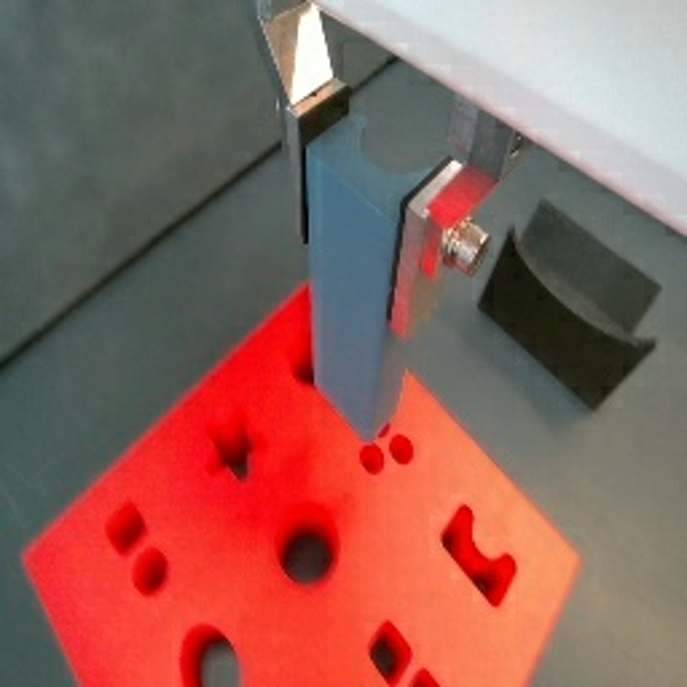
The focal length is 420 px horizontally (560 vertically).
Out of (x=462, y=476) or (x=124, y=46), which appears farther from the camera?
(x=124, y=46)

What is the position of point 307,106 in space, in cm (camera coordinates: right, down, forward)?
(-0.8, -5.3, 12.3)

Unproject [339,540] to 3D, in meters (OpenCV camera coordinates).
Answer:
(0.002, 0.084, 0.243)

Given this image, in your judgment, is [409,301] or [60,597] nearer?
[409,301]

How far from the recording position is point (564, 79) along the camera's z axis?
0.213 ft

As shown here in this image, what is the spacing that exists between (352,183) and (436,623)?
191 mm

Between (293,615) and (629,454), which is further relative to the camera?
(629,454)

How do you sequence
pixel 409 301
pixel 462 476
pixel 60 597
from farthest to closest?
1. pixel 462 476
2. pixel 60 597
3. pixel 409 301

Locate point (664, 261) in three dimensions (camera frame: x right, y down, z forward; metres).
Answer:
(0.339, -0.066, 0.429)

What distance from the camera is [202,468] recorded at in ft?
0.84

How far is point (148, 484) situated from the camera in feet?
0.82

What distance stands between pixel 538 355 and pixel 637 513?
0.11m

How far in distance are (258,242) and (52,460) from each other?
21.4cm

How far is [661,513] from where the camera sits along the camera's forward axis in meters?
0.32

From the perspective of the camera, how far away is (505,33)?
0.07 m

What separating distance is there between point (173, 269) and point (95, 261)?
0.06 m

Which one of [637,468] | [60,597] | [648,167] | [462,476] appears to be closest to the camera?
[648,167]

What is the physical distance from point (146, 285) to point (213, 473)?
6.89 inches

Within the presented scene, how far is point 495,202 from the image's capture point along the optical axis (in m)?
0.45

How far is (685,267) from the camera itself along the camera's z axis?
42.8cm

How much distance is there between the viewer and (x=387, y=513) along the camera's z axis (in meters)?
0.25

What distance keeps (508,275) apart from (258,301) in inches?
8.35

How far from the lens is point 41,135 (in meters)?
0.33
